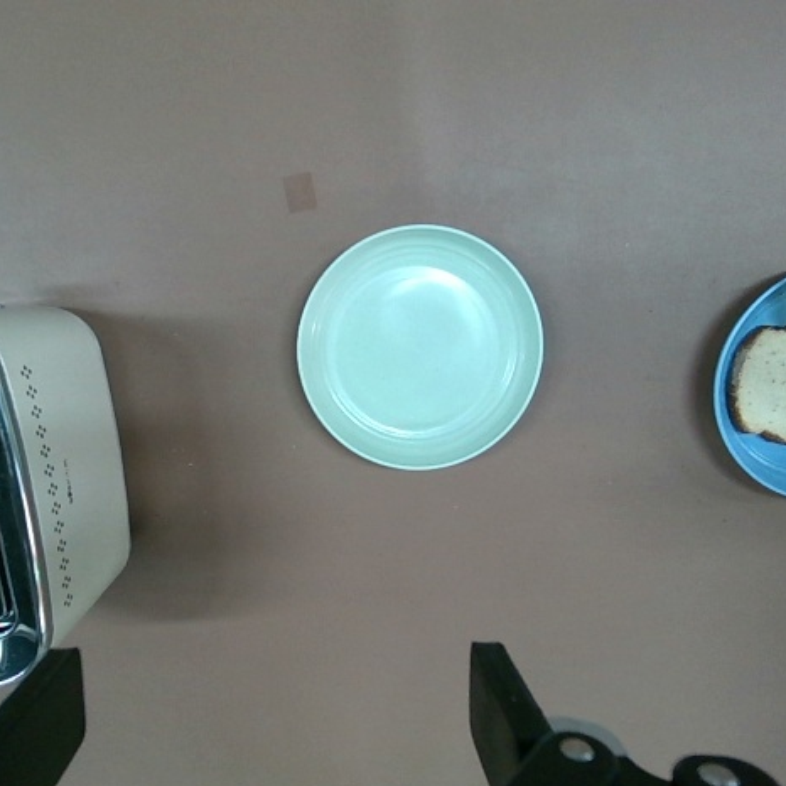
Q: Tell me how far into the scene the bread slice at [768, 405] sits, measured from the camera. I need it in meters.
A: 0.535 m
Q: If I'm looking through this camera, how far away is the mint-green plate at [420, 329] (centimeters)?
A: 54.3 cm
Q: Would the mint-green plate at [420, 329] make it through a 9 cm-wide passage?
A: no
